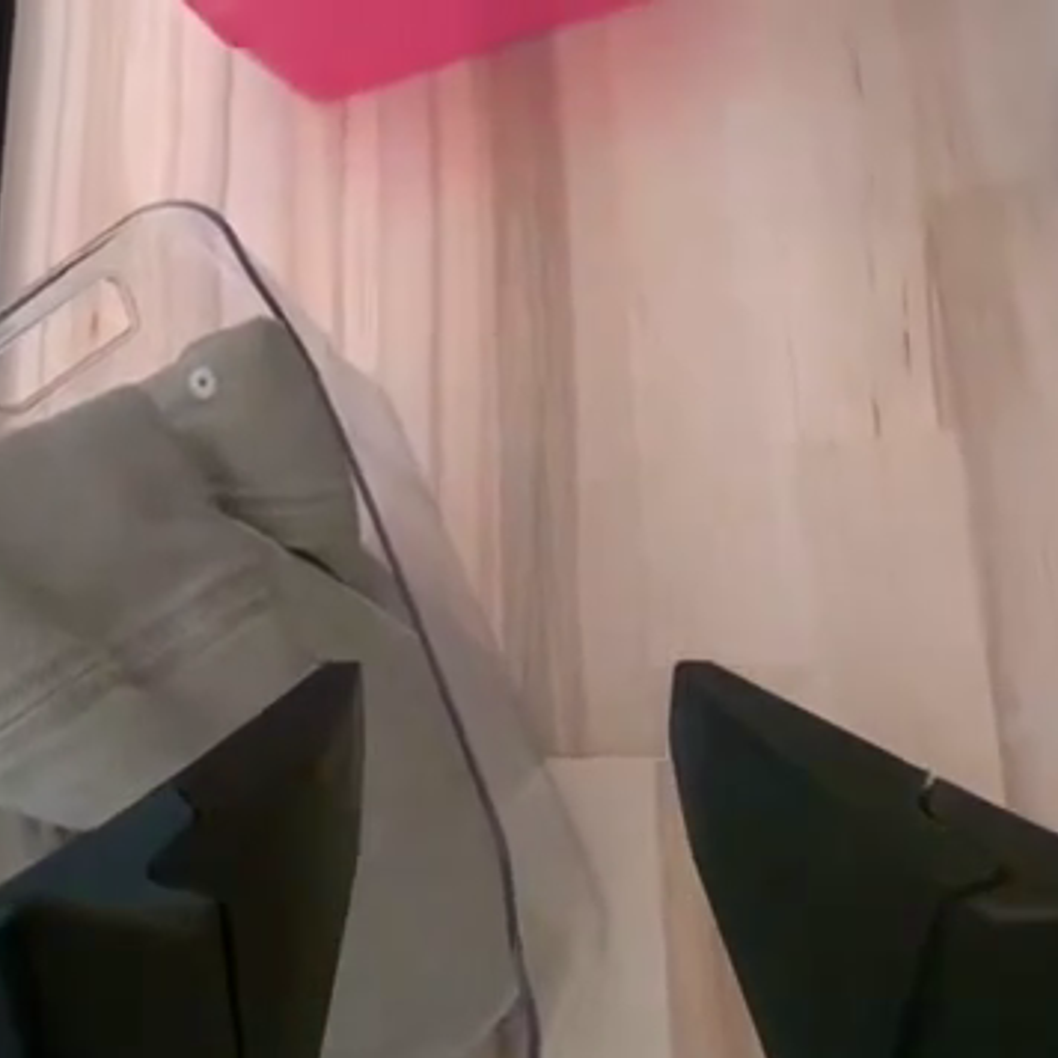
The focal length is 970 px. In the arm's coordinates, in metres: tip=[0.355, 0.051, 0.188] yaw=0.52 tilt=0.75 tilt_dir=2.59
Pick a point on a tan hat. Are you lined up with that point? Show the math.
Tan hat: pixel (72, 622)
Where the gripper would land, going straight down: (748, 784)
Gap right in the picture ≈ -0.112 m
Gap up in the picture ≈ 0.028 m
Picture right, in the arm's axes = (cos(yaw), sin(yaw)) = (cos(0.52), sin(0.52)) = (0.868, 0.497)
Picture up, in the arm's axes = (-sin(yaw), cos(yaw)) = (-0.497, 0.868)
Move = gap right * picture right + gap up * picture up = -0.112 * (0.868, 0.497) + 0.028 * (-0.497, 0.868) = (-0.111, -0.031) m
Goal = tip + move = (0.355, 0.051) + (-0.111, -0.031) = (0.244, 0.020) m
Length of the move = sqrt((-0.111)^2 + (-0.031)^2) = 0.115 m
Lined up (within 0.02 m)? 0.115 >= 0.02, so no
